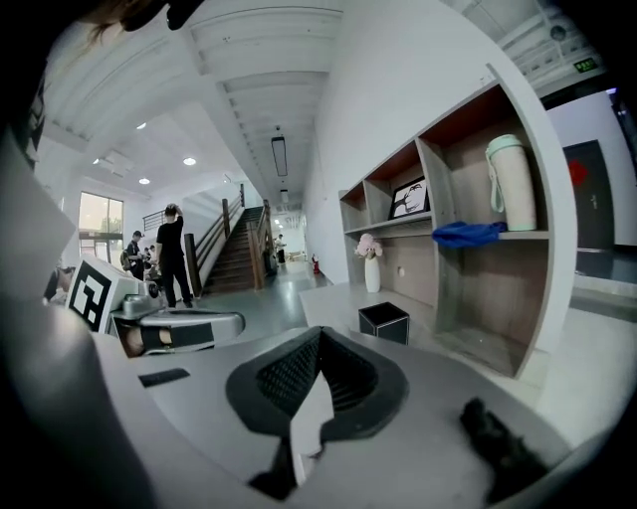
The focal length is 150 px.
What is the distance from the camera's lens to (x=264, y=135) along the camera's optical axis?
194.5 centimetres

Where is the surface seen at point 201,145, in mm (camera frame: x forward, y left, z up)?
(1939, 2228, 2025)

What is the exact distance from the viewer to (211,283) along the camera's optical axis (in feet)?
9.23

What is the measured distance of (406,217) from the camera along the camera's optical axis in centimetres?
40.4

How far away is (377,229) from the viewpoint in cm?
74.7

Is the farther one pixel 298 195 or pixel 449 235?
pixel 298 195

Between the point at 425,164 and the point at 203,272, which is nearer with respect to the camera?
the point at 425,164

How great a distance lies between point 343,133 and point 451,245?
4.033 feet

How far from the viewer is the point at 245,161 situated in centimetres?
234.0

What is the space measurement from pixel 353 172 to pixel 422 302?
951 mm

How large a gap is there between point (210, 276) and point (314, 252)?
248.9cm

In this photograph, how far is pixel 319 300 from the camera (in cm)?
74.8

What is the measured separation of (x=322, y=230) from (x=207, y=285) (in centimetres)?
272.1

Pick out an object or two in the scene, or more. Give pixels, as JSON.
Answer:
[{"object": "black box", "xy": [384, 321]}]

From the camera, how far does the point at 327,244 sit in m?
2.17

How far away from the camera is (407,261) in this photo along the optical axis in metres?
0.60

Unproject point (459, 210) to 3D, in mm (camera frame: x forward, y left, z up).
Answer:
(331, -390, 129)

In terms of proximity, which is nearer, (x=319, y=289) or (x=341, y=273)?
(x=319, y=289)
